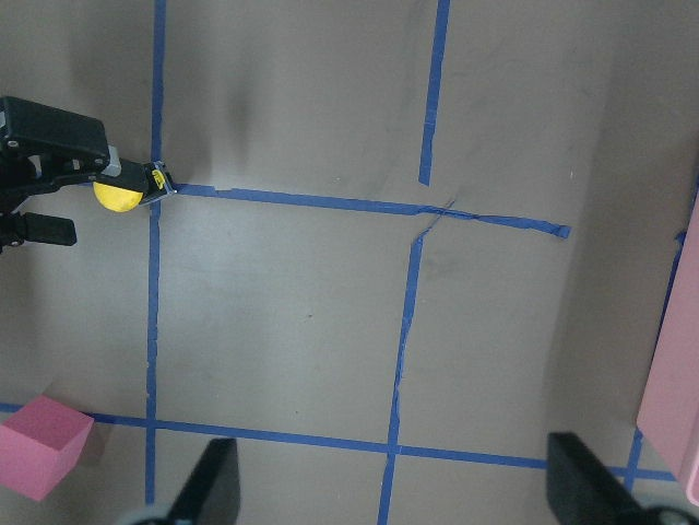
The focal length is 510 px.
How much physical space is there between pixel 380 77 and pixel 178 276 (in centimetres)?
25.9

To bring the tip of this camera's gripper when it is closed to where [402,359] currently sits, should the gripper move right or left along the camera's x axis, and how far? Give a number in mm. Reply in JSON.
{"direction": "right", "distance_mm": 37}

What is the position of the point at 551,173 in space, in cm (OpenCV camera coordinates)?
(17.7, -8.0, 44.8)

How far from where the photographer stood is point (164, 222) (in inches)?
18.48

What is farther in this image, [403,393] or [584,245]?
[403,393]

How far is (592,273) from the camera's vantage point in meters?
0.462

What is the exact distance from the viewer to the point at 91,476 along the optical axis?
0.517 meters

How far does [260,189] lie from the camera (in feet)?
1.512

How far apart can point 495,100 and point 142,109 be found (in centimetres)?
31.2

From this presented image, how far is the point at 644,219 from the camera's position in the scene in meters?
0.451

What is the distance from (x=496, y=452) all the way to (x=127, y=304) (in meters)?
0.384

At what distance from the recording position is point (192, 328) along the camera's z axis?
1.593 feet

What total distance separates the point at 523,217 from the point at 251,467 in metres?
0.358

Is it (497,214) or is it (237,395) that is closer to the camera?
(497,214)

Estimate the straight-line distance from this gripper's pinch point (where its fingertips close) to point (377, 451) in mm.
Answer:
362

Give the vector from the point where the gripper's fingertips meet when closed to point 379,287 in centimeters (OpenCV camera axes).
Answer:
(1.4, -3.7, 31.1)

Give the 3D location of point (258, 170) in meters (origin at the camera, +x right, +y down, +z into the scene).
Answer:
(-0.084, -0.085, 0.458)

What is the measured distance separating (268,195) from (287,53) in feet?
0.407

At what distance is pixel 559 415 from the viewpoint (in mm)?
486

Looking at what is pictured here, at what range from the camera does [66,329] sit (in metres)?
0.492

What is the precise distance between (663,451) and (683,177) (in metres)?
0.238

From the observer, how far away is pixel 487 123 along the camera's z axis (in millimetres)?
443

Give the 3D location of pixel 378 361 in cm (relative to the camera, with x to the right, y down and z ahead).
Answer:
(2.6, 9.3, 48.4)

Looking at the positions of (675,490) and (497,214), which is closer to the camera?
(497,214)

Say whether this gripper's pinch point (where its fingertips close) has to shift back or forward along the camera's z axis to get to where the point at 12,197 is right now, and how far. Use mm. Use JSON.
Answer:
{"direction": "forward", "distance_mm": 160}
